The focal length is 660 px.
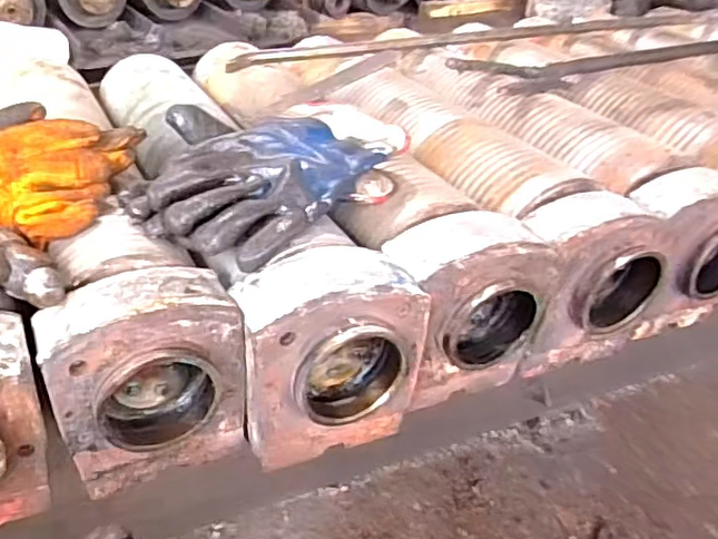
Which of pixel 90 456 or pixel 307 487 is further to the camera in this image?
pixel 307 487

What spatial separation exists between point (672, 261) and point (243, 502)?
2.276 feet

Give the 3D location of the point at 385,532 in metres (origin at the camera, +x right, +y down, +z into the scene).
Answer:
(0.040, 0.424, 1.064)

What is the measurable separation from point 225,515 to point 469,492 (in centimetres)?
42.3

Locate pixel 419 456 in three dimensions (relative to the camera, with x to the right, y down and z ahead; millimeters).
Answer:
(102, 332, 1191)

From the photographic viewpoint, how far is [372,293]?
541 mm

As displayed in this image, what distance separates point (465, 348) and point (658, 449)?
83.8 centimetres

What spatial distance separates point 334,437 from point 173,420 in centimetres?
15.8

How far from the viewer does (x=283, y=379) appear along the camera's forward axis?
54.4cm

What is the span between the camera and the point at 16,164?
0.603 metres

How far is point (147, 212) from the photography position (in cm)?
57.2

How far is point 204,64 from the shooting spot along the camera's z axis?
105.8 cm

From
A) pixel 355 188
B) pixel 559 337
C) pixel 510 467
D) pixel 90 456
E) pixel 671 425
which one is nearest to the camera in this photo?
pixel 90 456

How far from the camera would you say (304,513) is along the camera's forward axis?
3.474 ft

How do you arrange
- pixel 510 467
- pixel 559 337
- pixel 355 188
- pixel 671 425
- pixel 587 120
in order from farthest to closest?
pixel 671 425 > pixel 510 467 > pixel 587 120 > pixel 559 337 > pixel 355 188

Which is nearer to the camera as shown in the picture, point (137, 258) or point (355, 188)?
point (137, 258)

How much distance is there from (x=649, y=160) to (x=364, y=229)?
371mm

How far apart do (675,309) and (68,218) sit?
2.336 feet

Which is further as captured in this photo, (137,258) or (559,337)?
(559,337)

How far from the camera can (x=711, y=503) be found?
1.307m

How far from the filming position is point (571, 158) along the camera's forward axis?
0.897m

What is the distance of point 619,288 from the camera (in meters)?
0.794

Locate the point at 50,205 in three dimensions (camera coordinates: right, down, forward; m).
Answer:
(-0.282, -0.059, 0.569)
